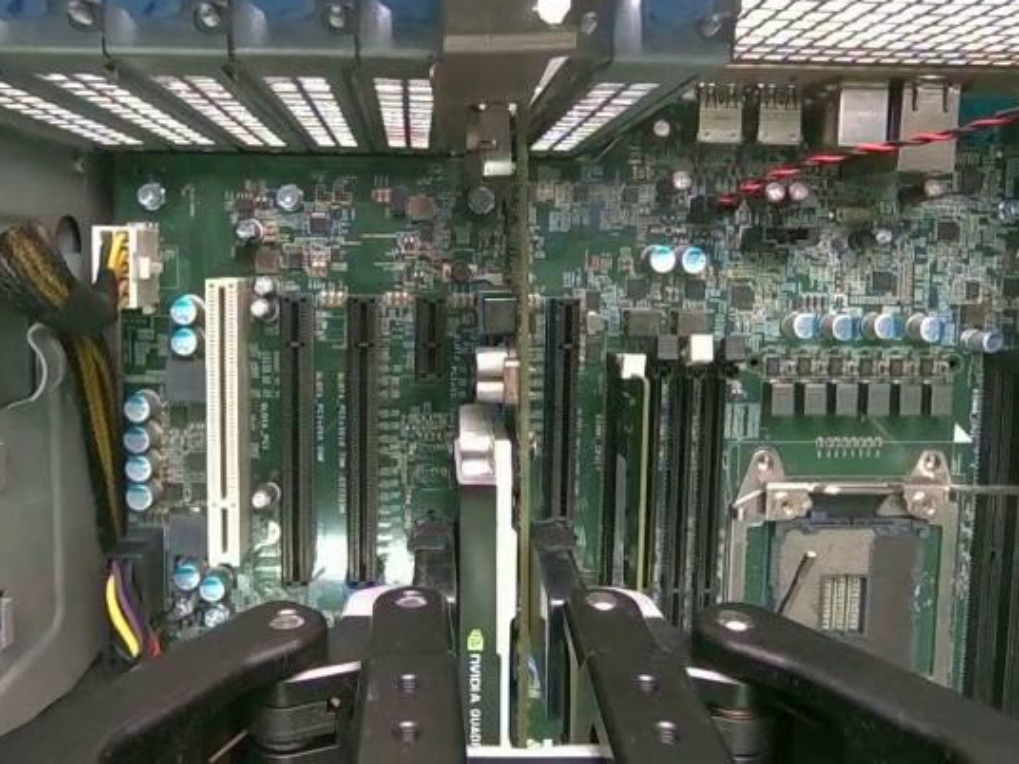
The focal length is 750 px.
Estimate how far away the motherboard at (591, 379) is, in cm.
24.0
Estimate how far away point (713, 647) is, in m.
0.10
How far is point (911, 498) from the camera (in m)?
0.24
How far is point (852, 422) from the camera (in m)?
0.24
